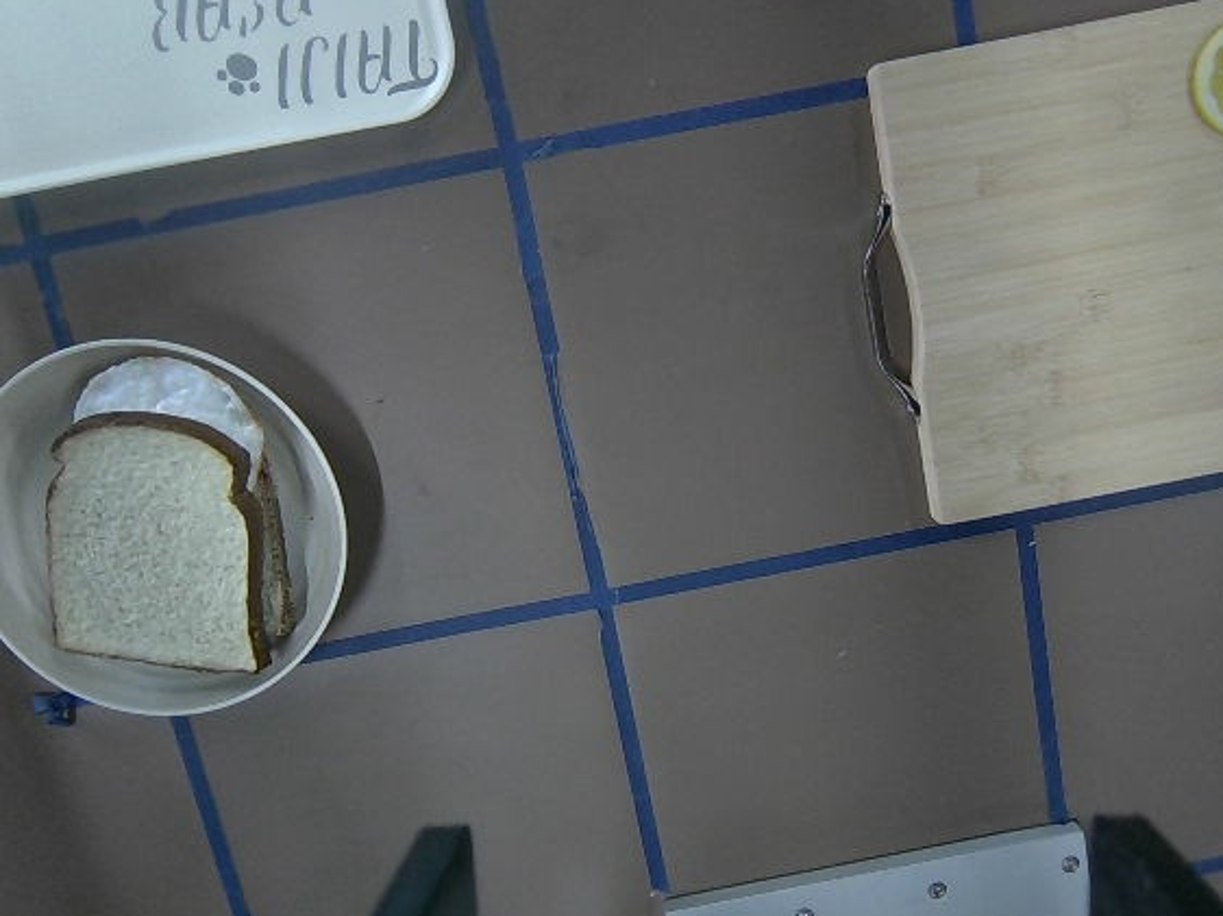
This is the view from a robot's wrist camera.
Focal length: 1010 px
### Estimate how far from the lens the cutting board at x=1091, y=305 is.
A. 104.2 cm
B. 26.3 cm
C. 207.2 cm
D. 52.4 cm
D

### will need to grip the bread at x=157, y=523, how wide is it
A. 15.7 cm
B. 23.0 cm
C. 33.7 cm
D. 10.7 cm
D

### What distance is the bread at x=157, y=523 from the camera at?
A. 26.5 cm
B. 49.9 cm
C. 14.1 cm
B

